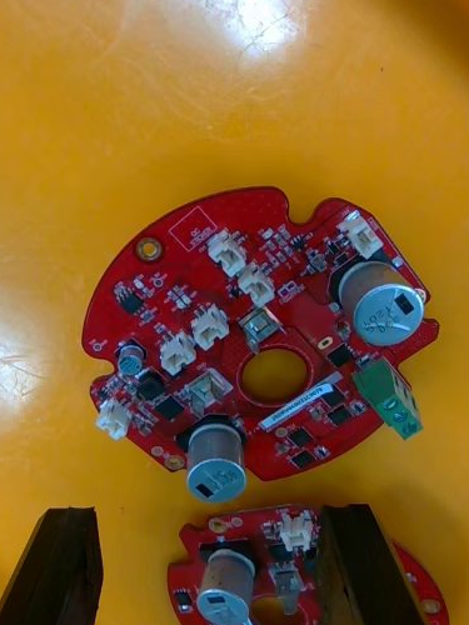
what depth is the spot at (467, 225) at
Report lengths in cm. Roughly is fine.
Close to 13 cm.
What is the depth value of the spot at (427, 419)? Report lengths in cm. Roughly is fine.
I'd estimate 15 cm.
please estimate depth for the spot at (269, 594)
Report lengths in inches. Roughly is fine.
Around 7 in.
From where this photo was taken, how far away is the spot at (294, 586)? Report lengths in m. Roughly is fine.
The camera is 0.16 m from the spot at (294, 586).
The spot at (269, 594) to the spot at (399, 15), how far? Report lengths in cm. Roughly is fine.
Best guess: 17 cm.
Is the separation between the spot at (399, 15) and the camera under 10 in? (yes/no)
yes
